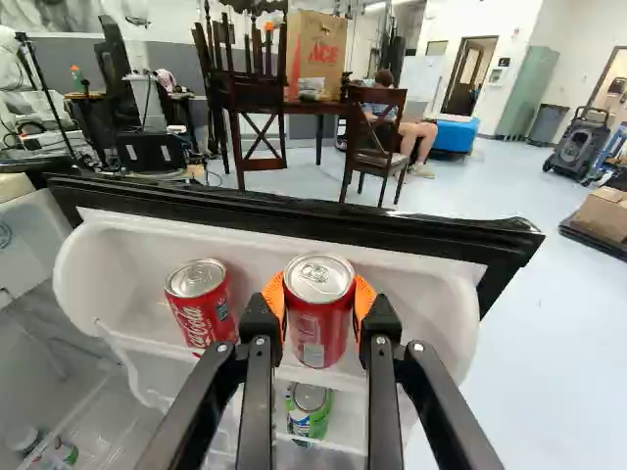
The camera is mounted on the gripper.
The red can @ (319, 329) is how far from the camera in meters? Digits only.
0.18
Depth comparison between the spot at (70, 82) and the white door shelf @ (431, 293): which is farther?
spot at (70, 82)
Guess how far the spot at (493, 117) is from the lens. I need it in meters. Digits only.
5.69
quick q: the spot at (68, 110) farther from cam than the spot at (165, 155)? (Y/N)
Y
